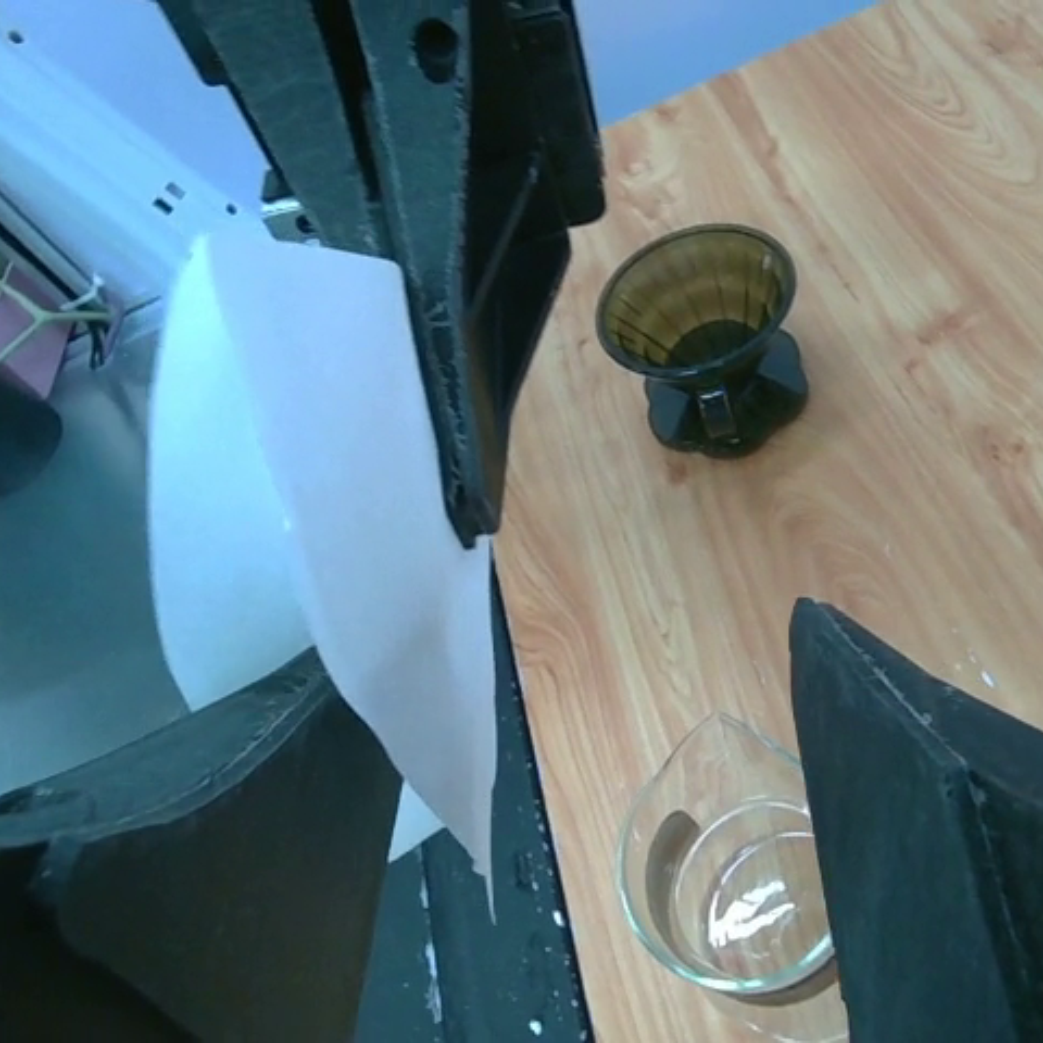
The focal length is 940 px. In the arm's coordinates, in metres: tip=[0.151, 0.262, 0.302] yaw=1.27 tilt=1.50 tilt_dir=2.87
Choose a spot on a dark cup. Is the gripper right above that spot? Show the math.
Dark cup: at (694, 303)
Spot straight below the gripper: (765, 911)
Offset right in the picture ≈ -0.014 m
Offset up in the picture ≈ 0.332 m
Picture right, in the arm's axes = (cos(yaw), sin(yaw)) = (cos(1.27), sin(1.27)) = (0.296, 0.955)
Picture up, in the arm's axes = (-sin(yaw), cos(yaw)) = (-0.955, 0.296)
Move = offset right * picture right + offset up * picture up = -0.014 * (0.296, 0.955) + 0.332 * (-0.955, 0.296) = (-0.321, 0.085) m
Target = tip + move = (0.151, 0.262) + (-0.321, 0.085) = (-0.170, 0.347) m
Distance to move = sqrt((-0.321)^2 + 0.085^2) = 0.332 m
Lined up (within 0.02 m)? 0.332 >= 0.02, so no
